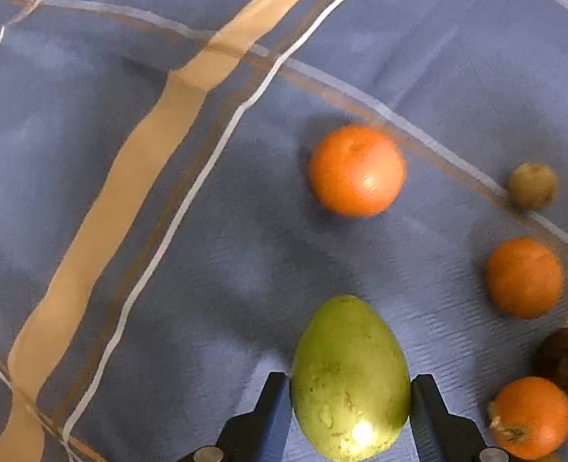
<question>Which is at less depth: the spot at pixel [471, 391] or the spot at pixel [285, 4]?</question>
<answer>spot at pixel [471, 391]</answer>
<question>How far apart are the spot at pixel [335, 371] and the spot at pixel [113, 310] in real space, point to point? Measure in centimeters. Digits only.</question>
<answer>10.8</answer>
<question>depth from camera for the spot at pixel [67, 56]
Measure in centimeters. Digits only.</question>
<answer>20.4</answer>
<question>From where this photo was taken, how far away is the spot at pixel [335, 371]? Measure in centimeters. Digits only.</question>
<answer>9.8</answer>
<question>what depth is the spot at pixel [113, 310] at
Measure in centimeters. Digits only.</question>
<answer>15.7</answer>
